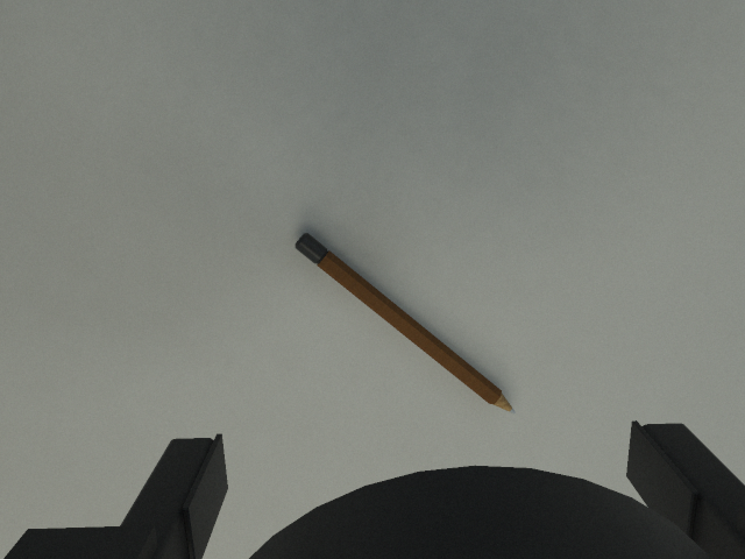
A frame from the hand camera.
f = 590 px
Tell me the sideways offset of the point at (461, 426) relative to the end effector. Right 2.7 cm
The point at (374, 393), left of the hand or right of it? Left
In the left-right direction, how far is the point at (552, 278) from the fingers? Right 6.0 cm
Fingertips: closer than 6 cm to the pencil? No
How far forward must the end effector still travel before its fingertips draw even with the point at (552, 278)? About 11.4 cm
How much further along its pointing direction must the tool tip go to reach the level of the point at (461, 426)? About 11.1 cm
